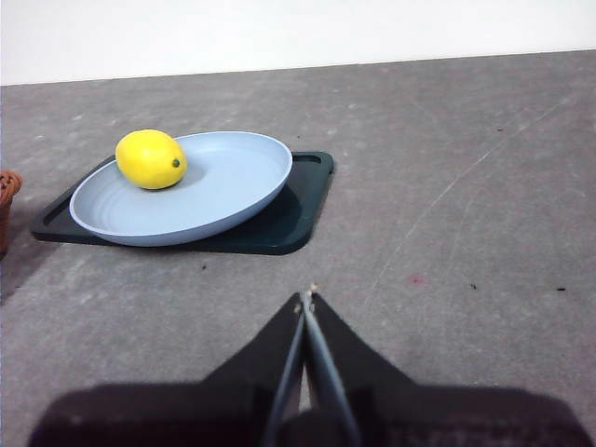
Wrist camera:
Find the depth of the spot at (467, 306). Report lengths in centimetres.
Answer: Estimated at 26.5 centimetres.
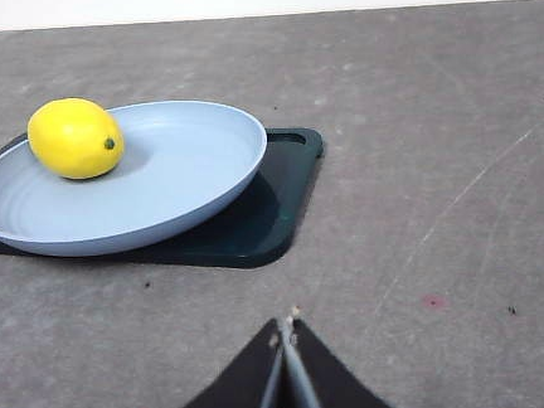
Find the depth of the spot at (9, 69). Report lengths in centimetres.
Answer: Estimated at 68.5 centimetres.
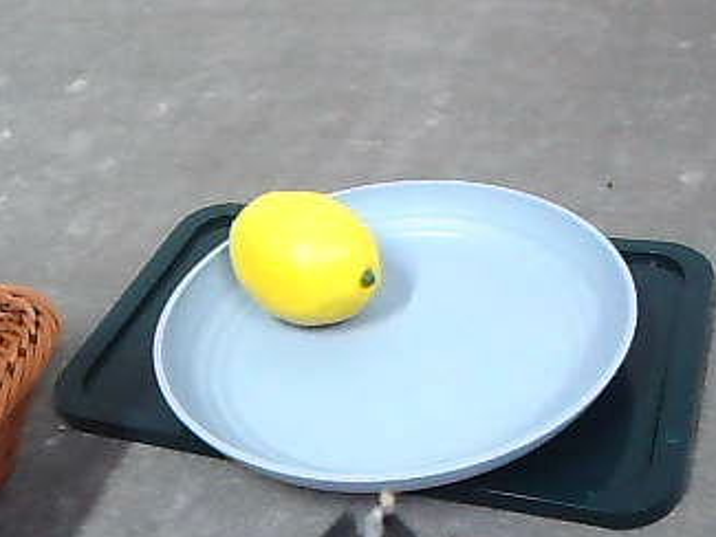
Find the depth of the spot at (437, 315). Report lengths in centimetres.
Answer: Estimated at 43.4 centimetres.
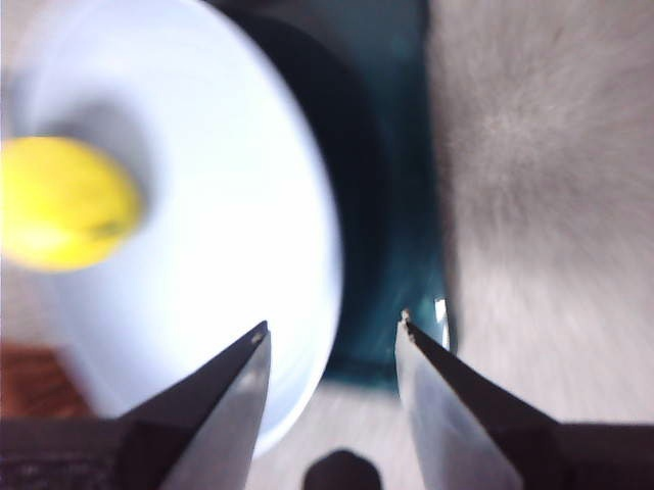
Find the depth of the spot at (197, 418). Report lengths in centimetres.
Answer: Estimated at 8.0 centimetres.
